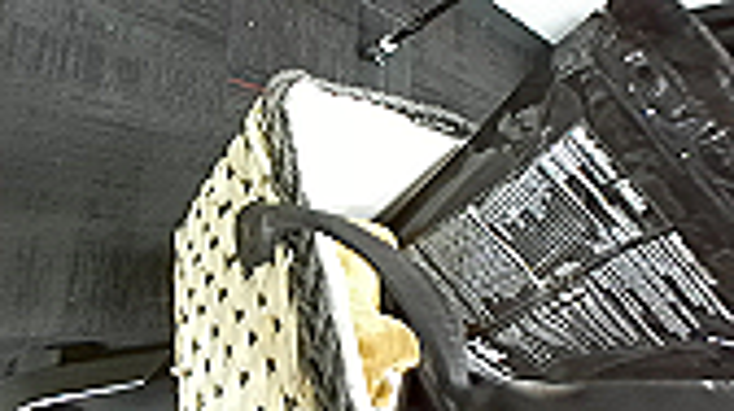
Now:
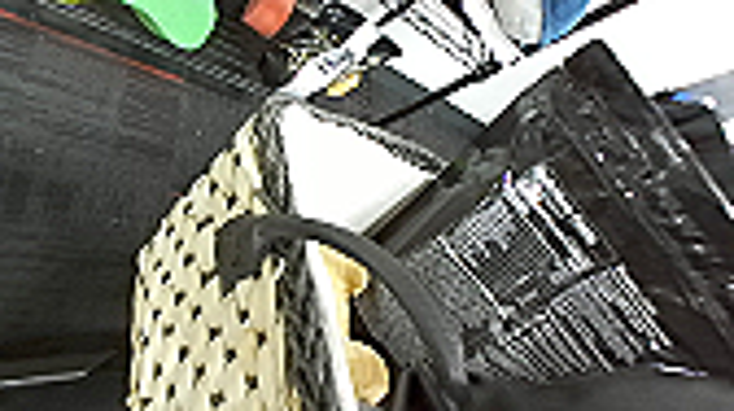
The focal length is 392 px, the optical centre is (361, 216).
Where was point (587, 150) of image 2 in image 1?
[635, 107]
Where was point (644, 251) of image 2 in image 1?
[701, 219]
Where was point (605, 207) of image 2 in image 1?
[655, 171]
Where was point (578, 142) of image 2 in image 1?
[624, 98]
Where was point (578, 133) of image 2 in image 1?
[624, 88]
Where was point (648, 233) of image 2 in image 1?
[708, 199]
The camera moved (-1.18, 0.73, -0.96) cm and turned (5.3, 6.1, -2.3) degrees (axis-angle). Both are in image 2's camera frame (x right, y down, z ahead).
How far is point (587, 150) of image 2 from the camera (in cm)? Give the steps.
In image 1: (635, 107)
Lens distortion: small
Corrected for the turn = (635, 107) rotated by (-5.3, -6.1, 2.3) degrees = (576, 160)
Disparity in x = 576 - 587 = -11 px
Pixels from centre = 576 - 361 = 215 px
Depth = (focal length * move right - pixels from centre * move ahead) / disparity = (392 * (-1.18) - 215 * (-0.96)) / (-11) = (-462.56 - (-206.4)) / (-11) = -256.16 / (-11) = 23.3 cm
